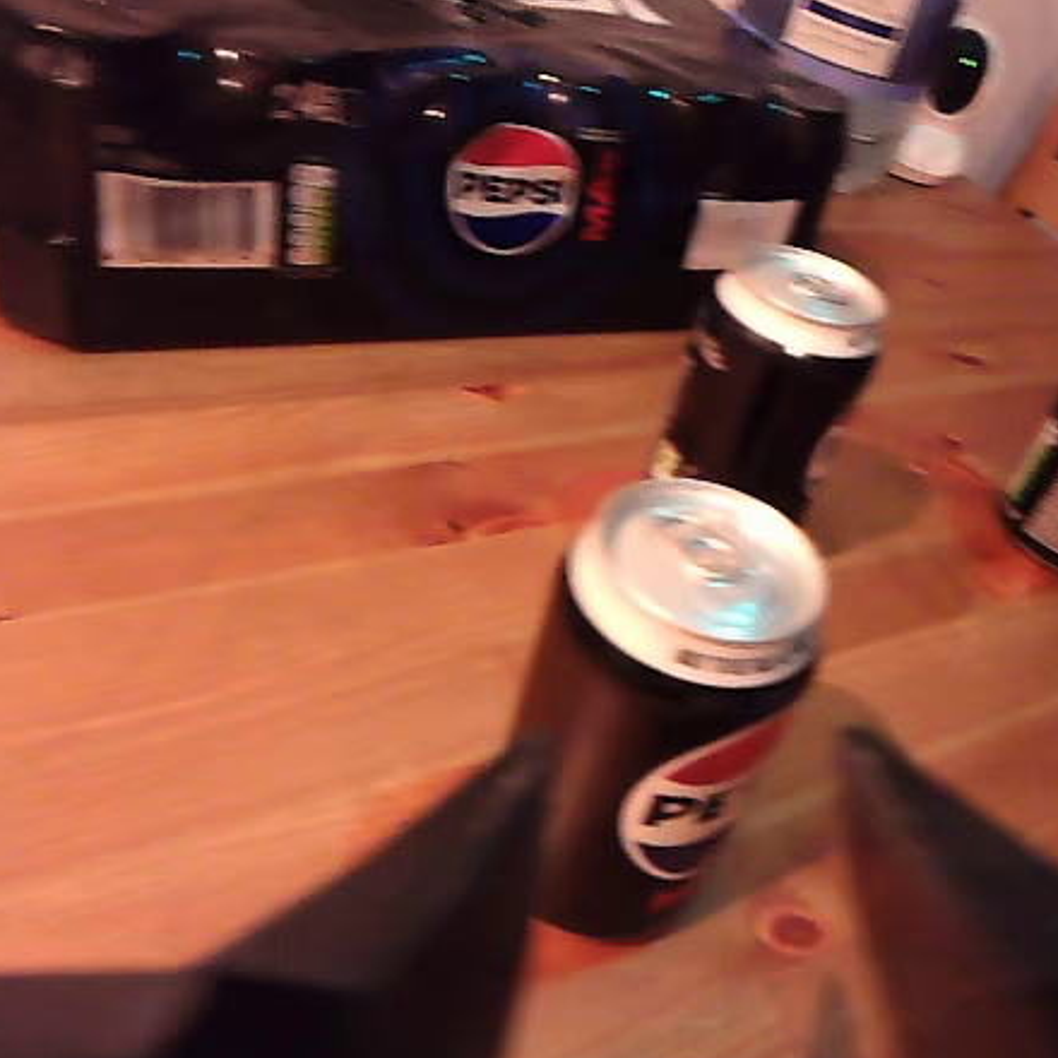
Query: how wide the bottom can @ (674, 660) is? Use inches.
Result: Approx. 2 inches.
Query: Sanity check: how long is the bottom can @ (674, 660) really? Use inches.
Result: Approx. 5 inches.
